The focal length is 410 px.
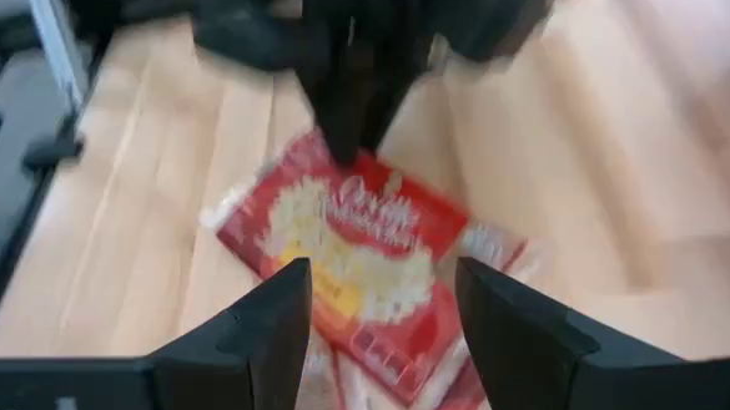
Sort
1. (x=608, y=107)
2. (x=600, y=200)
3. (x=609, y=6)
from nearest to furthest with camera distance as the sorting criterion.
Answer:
(x=600, y=200)
(x=608, y=107)
(x=609, y=6)

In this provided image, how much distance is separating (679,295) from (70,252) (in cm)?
38.1

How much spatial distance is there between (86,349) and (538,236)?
0.283 meters

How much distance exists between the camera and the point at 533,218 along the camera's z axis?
9.39 inches

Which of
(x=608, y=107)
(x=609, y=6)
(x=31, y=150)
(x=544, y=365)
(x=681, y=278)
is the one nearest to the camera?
(x=544, y=365)

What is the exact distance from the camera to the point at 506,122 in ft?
0.907

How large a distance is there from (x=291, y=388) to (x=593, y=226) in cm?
20.6

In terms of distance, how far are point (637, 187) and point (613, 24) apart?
143 millimetres

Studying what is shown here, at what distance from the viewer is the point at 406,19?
0.640ft

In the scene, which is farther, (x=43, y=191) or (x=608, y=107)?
(x=43, y=191)

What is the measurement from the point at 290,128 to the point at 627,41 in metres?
0.251

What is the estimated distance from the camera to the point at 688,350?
0.192m

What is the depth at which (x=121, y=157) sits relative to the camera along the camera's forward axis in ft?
1.082

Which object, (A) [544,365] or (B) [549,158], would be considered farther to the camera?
(B) [549,158]

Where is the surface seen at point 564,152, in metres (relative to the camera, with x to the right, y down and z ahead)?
(0.124, -0.033, 0.257)

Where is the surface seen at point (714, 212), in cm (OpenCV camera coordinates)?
(18.6, 0.4, 22.1)

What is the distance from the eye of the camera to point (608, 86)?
0.904 ft

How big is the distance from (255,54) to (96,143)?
27.6 centimetres

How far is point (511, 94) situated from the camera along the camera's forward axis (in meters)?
0.288

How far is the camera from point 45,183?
0.331 metres

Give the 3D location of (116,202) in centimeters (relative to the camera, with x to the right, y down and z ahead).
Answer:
(-19.2, -0.2, 30.5)

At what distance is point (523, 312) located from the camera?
7.5 centimetres

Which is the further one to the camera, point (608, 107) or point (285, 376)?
point (608, 107)
